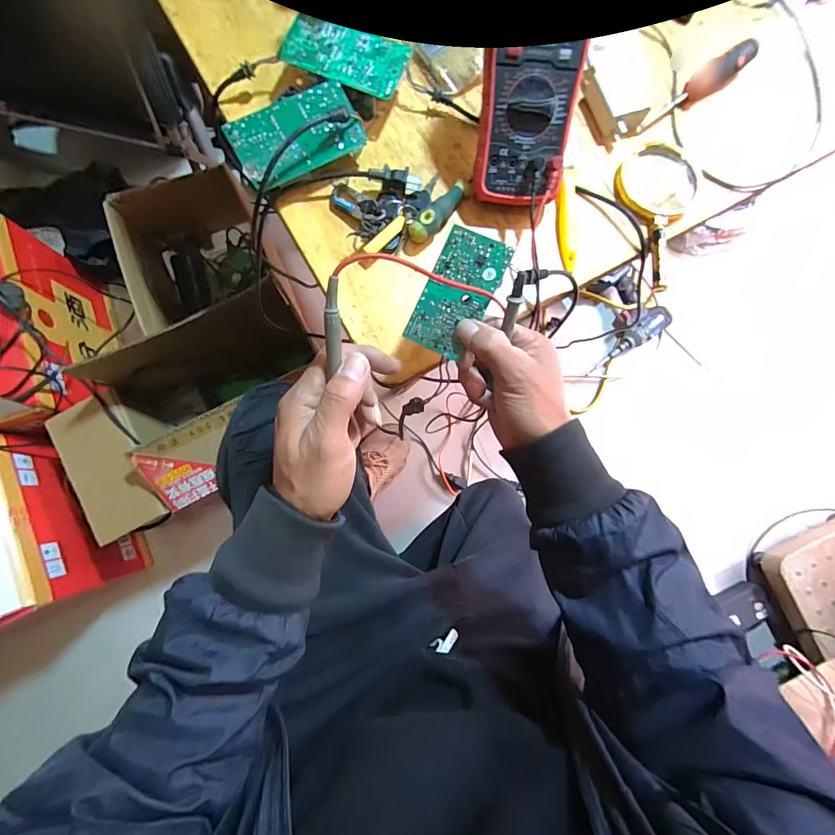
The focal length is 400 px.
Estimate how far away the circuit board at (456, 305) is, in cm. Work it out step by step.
Edge pixels: (486, 236), (432, 351)
Physical size across the view ≈ 10.3 cm
Size in the image = √((486 − 432)² + (351 − 236)²) = 127 px
Depth = focal length × physical size ÷ size in the image = 400 × 10.3 ÷ 127 = 32.4 cm
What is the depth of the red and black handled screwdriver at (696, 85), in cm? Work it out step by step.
Edge pixels: (637, 134), (758, 43)
Physical size across the view ≈ 17.1 cm
Size in the image = √((758 − 637)² + (134 − 43)²) = 151 px
Depth = focal length × physical size ÷ size in the image = 400 × 17.1 ÷ 151 = 45.3 cm
